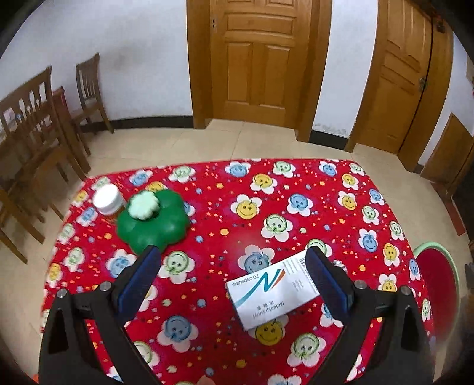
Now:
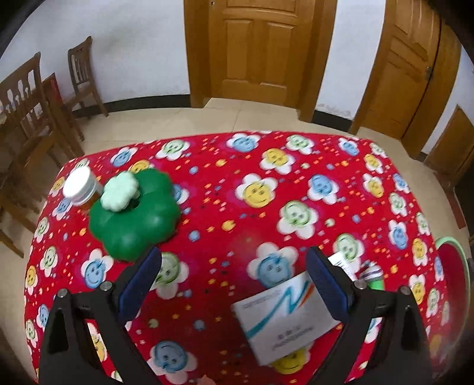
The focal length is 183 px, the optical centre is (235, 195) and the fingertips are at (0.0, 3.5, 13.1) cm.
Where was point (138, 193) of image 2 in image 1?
[158, 207]
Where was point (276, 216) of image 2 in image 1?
[260, 226]
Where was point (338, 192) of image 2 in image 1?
[313, 206]
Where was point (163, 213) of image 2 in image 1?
[177, 223]
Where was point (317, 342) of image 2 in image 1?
[290, 319]
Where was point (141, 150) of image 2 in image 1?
[156, 173]
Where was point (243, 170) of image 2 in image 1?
[236, 191]
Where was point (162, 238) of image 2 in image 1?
[176, 239]
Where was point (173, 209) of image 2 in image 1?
[184, 219]
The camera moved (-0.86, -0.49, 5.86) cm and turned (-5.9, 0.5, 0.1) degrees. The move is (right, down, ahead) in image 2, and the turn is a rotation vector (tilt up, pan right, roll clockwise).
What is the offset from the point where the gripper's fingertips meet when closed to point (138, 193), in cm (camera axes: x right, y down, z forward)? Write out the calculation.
Same point in image 1: (158, 207)
Lens distortion: too large to triangulate
Depth ≈ 13.8 cm
Right of the camera ≈ -8.1 cm
Down from the camera ≈ -0.2 cm
From the fingertips = (right, down, depth) - fingertips = (-8.1, -0.2, 13.8) - (0.0, 3.5, 13.1) = (-8.1, -3.7, 0.7) cm
Would the fingertips close on that exact spot? no
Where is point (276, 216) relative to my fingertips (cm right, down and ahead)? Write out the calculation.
Same point in image 1: (260, 226)
Lens distortion: small
Corrected for the turn = (260, 226) rotated by (5.9, -0.5, -0.1) degrees = (258, 207)
Disparity in x = 258 - 276 = -18 px
Pixels from centre = 258 - 235 = 23 px
Depth = (focal length · move right - pixels from centre · move ahead) / disparity = (183 · (-0.86) - 23 · 5.86) / (-18) = (-157.38 - 134.78) / (-18) = -292.16 / (-18) = 16.2 cm
Right of the camera = (x - centre x) · depth / focal length = (276 - 235) · 16.2 / 183 = 3.6 cm
Down from the camera = (y - centre y) · depth / focal length = (216 - 195) · 16.2 / 183 = 1.9 cm
From the fingertips = (right, down, depth) - fingertips = (3.6, 1.9, 16.2) - (0.0, 3.5, 13.1) = (3.6, -1.6, 3.1) cm
Would the fingertips close on that exact spot? no
